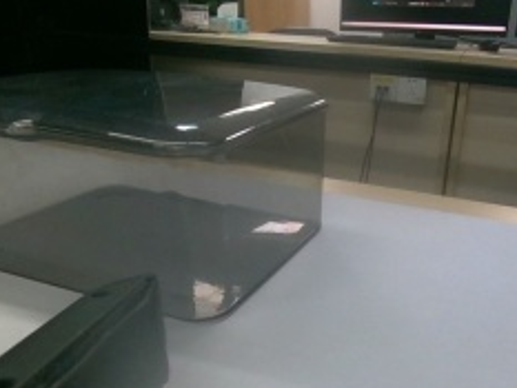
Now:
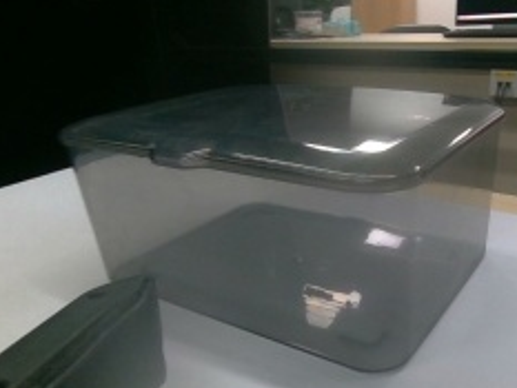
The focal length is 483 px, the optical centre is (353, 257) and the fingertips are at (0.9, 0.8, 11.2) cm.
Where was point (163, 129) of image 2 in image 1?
out of view
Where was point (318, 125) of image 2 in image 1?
[146, 102]
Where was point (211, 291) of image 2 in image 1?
[52, 260]
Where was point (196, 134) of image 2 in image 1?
[25, 106]
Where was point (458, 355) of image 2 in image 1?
[280, 308]
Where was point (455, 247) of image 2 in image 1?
[291, 220]
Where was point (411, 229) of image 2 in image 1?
[244, 203]
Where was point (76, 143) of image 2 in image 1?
out of view
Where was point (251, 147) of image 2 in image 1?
[76, 118]
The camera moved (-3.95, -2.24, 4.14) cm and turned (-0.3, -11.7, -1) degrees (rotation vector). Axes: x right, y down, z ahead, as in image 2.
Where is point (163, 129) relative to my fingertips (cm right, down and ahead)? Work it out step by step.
In image 1: out of view, so can't triangulate
Estimated depth ≈ 25.9 cm
Right of the camera = (x - centre x) × depth / focal length = (163 - 353) × 25.9 / 483 = -10.2 cm
Down from the camera = (y - centre y) × depth / focal length = (129 - 257) × 25.9 / 483 = -6.9 cm
Offset = (right, down, depth) - fingertips = (-10.2, -6.9, 25.9) - (0.9, 0.8, 11.2) = (-11.1, -7.7, 14.7) cm
Between the fingers? no
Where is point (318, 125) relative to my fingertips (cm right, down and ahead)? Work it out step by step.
In image 1: (146, 102)
Lens distortion: small
Corrected for the turn = (146, 102) rotated by (0.3, 11.7, 1) degrees = (257, 106)
Shift in x = 257 - 318 = -61 px
Pixels from centre = 257 - 353 = -96 px
Depth = (focal length × move right - pixels from centre × move ahead) / shift = (483 × (-3.95) - (-96) × 4.14) / (-61) = (-1907.85 - (-397.44)) / (-61) = -1510.41 / (-61) = 24.8 cm
Right of the camera = (x - centre x) × depth / focal length = (318 - 353) × 24.8 / 483 = -1.8 cm
Down from the camera = (y - centre y) × depth / focal length = (125 - 257) × 24.8 / 483 = -6.8 cm
Offset = (right, down, depth) - fingertips = (-1.8, -6.8, 24.8) - (0.9, 0.8, 11.2) = (-2.7, -7.6, 13.6) cm
Between the fingers? no
